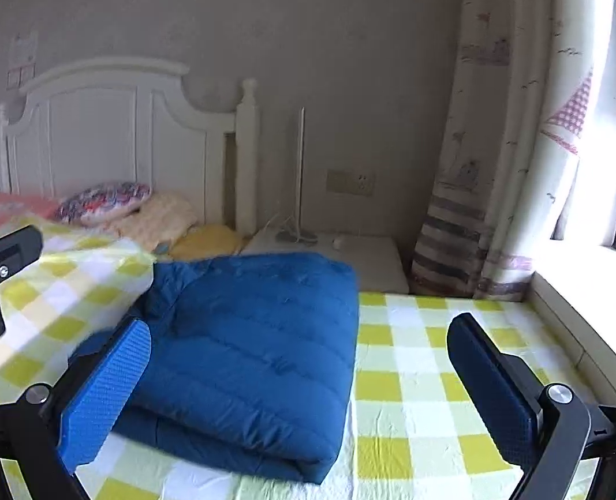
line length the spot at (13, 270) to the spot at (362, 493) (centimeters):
34.4
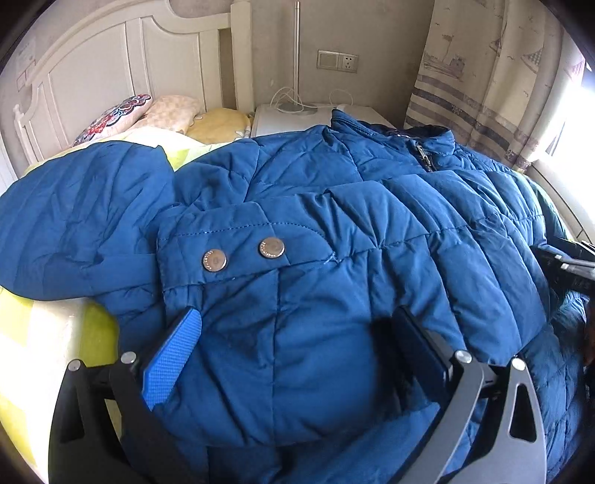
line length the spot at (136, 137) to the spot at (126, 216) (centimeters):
19.0
